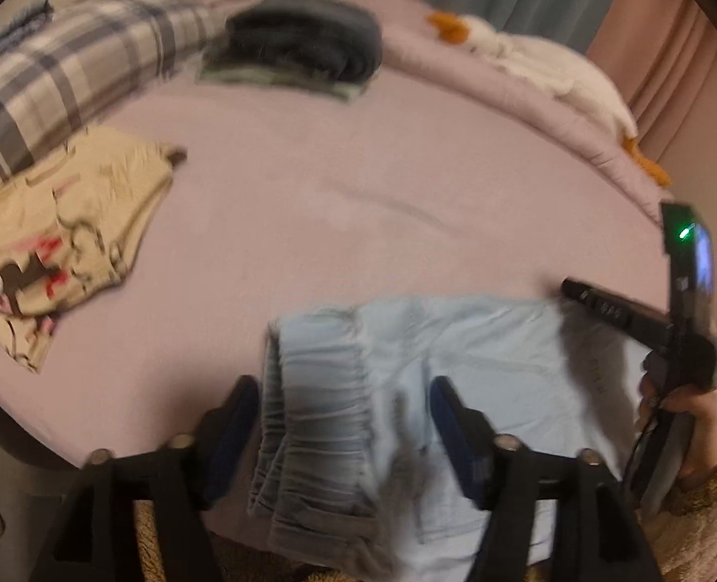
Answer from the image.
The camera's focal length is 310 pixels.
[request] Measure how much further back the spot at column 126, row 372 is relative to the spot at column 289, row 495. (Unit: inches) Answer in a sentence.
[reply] Taking the spot at column 289, row 495 as the reference, the spot at column 126, row 372 is farther away by 1.3 inches.
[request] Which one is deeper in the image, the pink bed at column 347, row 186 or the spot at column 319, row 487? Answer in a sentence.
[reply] Of the two, the spot at column 319, row 487 and the pink bed at column 347, row 186, the farther is the pink bed at column 347, row 186.
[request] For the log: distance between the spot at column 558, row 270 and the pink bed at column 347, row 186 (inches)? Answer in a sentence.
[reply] distance from the spot at column 558, row 270 to the pink bed at column 347, row 186 is roughly 8.8 inches
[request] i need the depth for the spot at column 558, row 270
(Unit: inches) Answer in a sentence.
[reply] In this image, the depth of the spot at column 558, row 270 is roughly 10.4 inches.
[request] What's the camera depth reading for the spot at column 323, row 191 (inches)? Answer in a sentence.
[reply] Measured from the camera, the spot at column 323, row 191 is 9.3 inches away.
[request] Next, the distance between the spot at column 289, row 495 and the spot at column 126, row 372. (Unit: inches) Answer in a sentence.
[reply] The straight-line distance between the spot at column 289, row 495 and the spot at column 126, row 372 is 4.5 inches.
